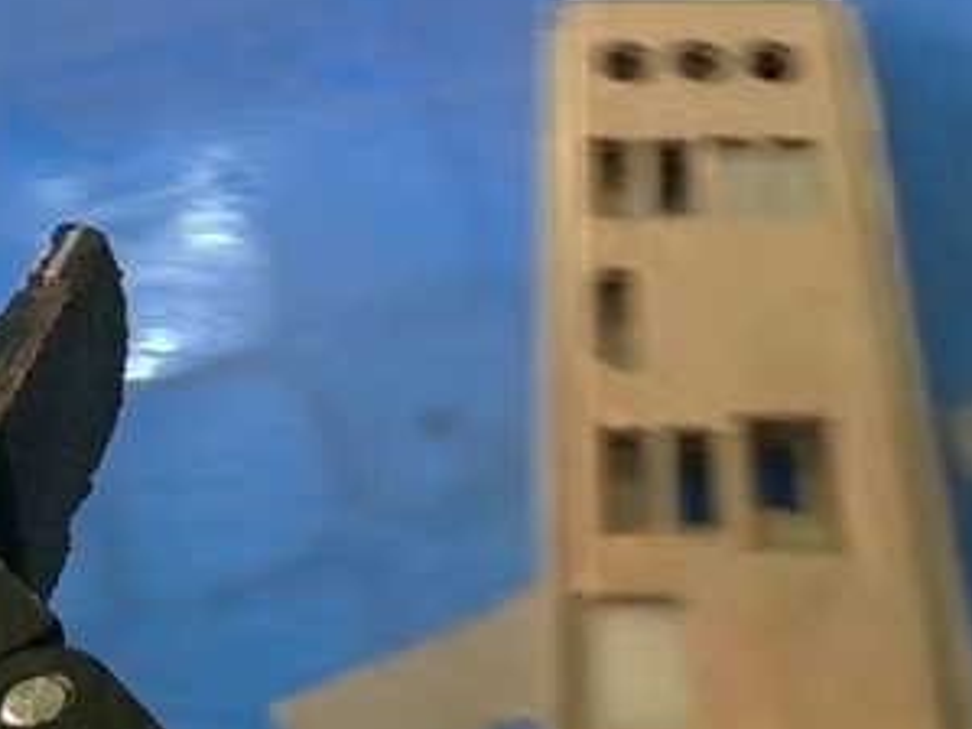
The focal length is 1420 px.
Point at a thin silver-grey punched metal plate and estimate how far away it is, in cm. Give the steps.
Location: (736, 411)
Opposite edges: (534, 436), (927, 421)
Size in the image = sqrt((927 - 534)^2 + (436 - 421)^2) = 393 px
Real size ≈ 4.7 cm
Distance from the camera = focal length * real size / size in the image = 1420 * 4.7 / 393 = 17.0 cm
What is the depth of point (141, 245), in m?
0.21
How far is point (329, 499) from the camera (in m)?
0.18
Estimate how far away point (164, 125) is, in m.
0.22
